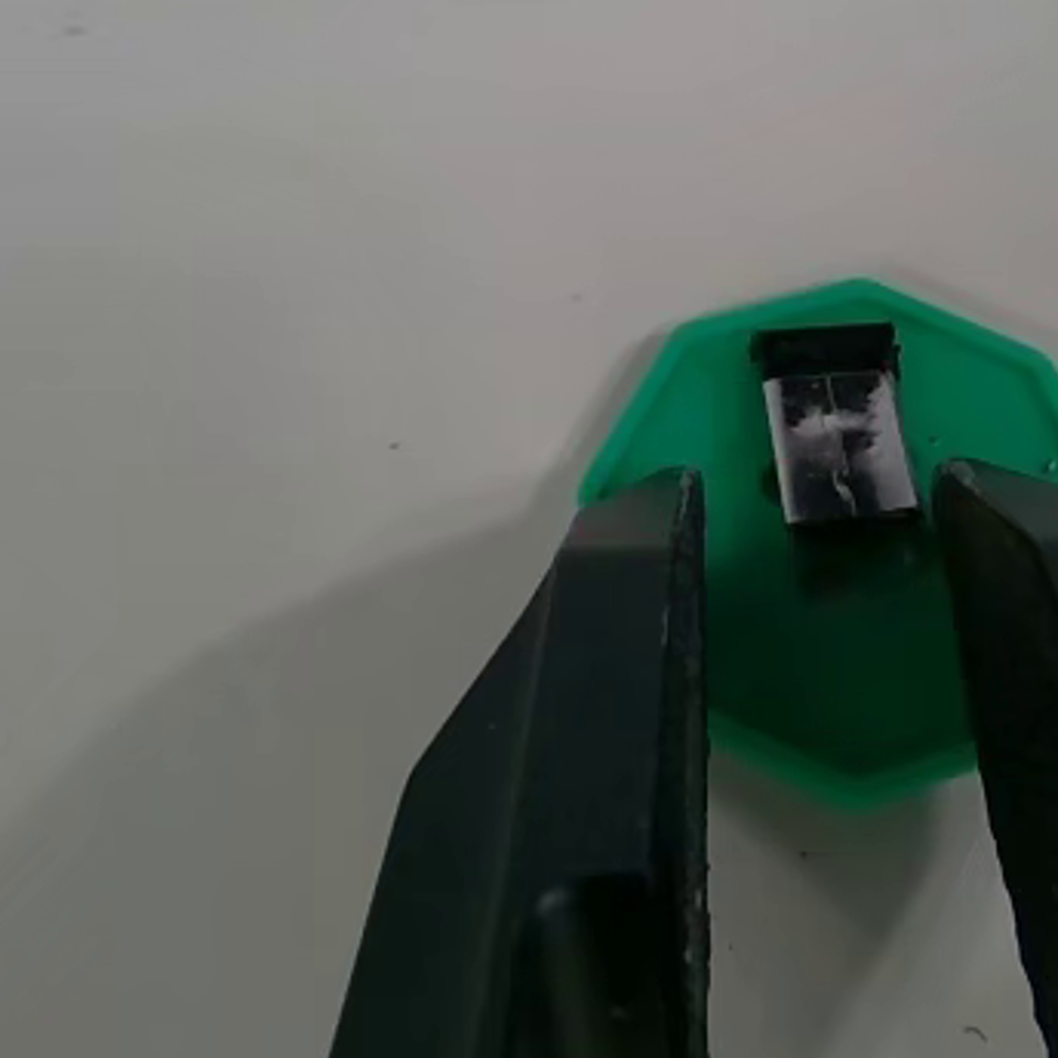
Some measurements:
Operator: Q: distance between the receiver at (838,432) and the green disc at (850,690)? Answer in inches. No need to be exact.
Robot: 1 inch.
Operator: What is the depth value of the green disc at (850,690)?
1: 7 inches
2: 14 inches
3: 4 inches
4: 28 inches
Robot: 3
Operator: Give me the depth of the receiver at (838,432).
1: 4 inches
2: 2 inches
Robot: 1
